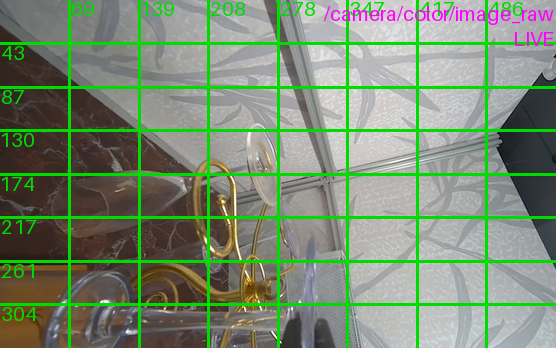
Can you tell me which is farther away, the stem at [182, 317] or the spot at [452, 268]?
the spot at [452, 268]
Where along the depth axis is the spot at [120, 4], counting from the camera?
around 0.431 meters
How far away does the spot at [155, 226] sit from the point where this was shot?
around 0.584 meters
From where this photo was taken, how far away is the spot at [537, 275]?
around 0.608 meters
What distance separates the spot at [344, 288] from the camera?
around 0.731 meters
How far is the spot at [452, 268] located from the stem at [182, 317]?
around 0.813 meters
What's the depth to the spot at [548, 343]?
around 0.547 meters
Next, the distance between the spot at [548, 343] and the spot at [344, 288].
around 0.525 meters
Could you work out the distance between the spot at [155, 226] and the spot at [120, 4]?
around 0.378 meters
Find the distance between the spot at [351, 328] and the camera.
around 0.681 meters
